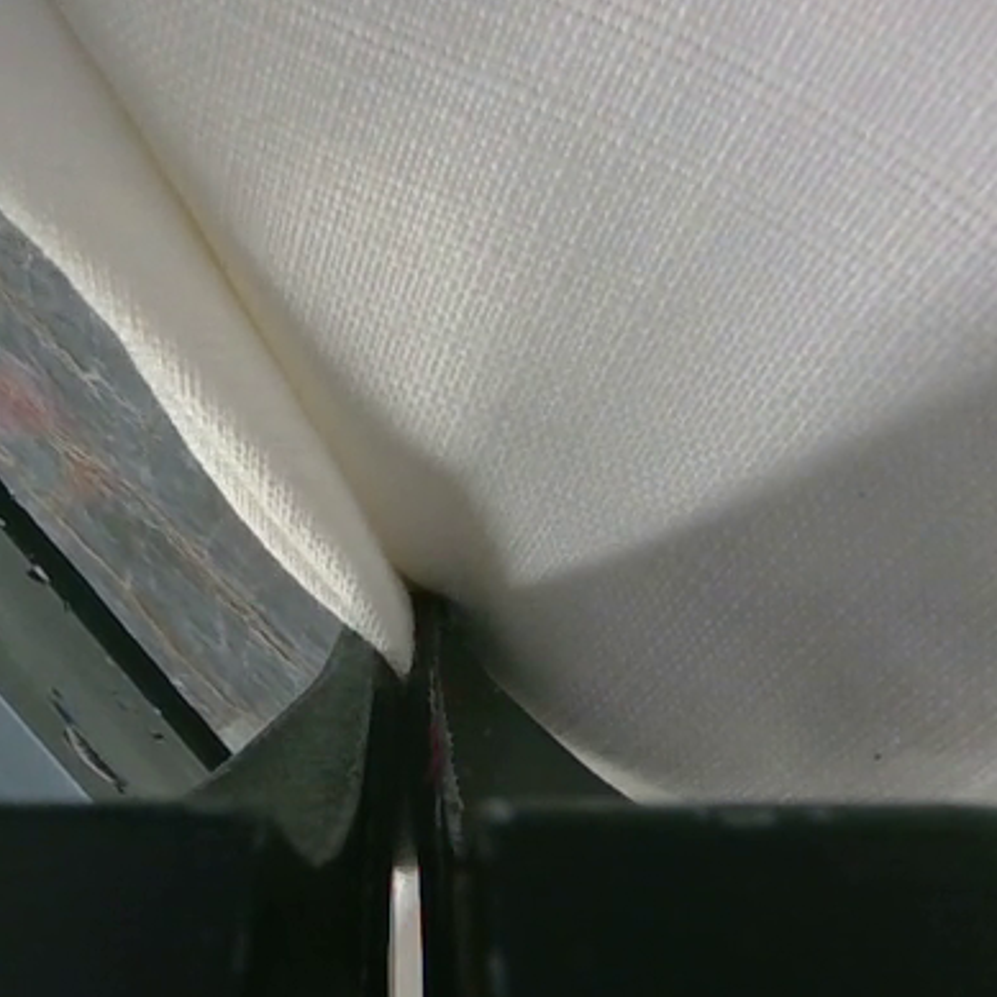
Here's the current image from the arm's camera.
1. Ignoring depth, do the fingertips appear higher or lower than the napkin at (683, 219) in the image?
The fingertips are lower in the image.
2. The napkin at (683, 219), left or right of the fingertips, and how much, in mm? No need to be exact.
Looks like 24 millimetres right.
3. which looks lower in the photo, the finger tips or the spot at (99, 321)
In the photo, the finger tips appear lower than the spot at (99, 321).
